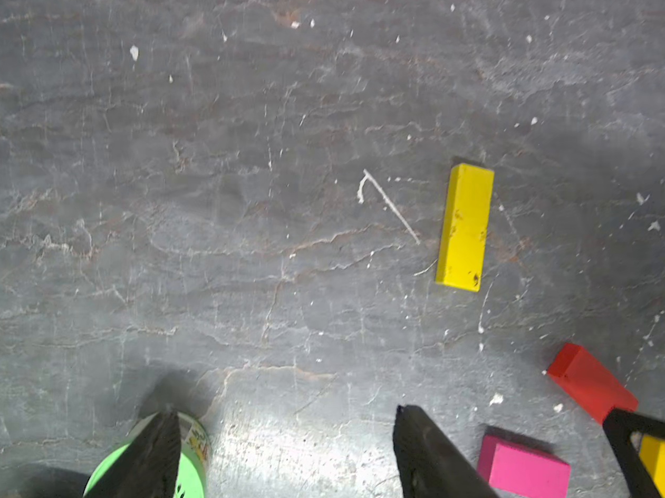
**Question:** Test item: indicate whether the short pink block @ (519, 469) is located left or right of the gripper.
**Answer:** Right, I think.

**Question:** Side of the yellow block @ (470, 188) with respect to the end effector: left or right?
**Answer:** From what I can see, right.

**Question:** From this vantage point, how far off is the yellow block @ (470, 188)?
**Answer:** That's 0.27 m.

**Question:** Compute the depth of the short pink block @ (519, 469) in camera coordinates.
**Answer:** The camera is 0.26 m from the short pink block @ (519, 469).

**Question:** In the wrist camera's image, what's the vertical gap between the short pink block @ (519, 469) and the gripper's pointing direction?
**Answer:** 0.17 m down.

